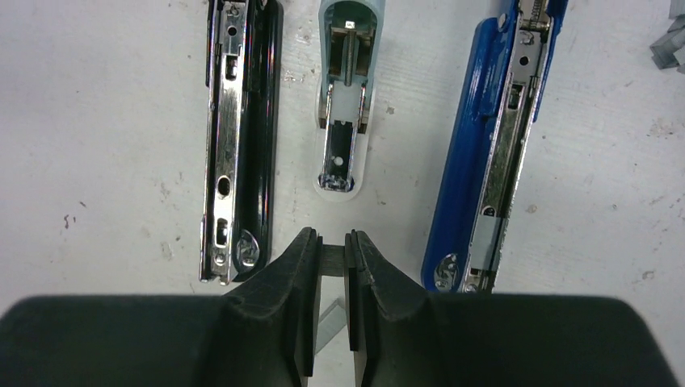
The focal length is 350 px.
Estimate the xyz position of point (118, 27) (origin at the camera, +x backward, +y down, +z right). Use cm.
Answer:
(-18.3, -8.8, -11.7)

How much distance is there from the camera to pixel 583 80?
0.578ft

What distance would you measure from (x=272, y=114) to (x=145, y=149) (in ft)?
0.254

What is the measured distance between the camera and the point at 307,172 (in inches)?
7.64

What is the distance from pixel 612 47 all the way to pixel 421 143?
0.104 m

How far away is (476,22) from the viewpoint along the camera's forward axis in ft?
0.569

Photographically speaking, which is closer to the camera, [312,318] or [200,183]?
[312,318]

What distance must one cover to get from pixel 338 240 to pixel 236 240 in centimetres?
5.8

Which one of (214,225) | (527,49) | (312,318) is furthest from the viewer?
(214,225)

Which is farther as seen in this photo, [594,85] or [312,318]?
[594,85]

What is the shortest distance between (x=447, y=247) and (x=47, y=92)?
0.775 ft

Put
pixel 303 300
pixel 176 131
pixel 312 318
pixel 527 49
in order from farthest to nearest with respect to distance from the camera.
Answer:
pixel 176 131 > pixel 527 49 > pixel 312 318 > pixel 303 300

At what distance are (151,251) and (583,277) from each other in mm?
253

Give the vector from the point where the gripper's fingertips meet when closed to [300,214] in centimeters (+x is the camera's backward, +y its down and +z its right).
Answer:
(-5.0, -0.6, -1.9)

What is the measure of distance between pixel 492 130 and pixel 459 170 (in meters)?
0.029

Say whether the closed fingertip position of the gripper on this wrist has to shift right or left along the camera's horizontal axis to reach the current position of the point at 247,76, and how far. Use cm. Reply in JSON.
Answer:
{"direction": "left", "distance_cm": 3.9}

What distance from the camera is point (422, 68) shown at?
7.07 inches

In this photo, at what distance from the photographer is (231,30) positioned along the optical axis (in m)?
0.156

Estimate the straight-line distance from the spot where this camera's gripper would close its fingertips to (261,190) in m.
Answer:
0.061

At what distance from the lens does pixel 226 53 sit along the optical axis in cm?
15.7

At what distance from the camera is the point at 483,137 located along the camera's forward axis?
16.5cm

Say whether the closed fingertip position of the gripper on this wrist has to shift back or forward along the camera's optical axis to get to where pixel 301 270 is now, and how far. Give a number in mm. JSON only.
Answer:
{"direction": "back", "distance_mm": 53}

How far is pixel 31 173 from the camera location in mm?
204

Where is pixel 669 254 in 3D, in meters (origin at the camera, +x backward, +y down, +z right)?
(-0.192, 0.034, 0.183)

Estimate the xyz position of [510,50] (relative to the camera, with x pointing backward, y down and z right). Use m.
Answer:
(-0.150, -0.062, 0.074)

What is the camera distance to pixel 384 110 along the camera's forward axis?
0.185 m
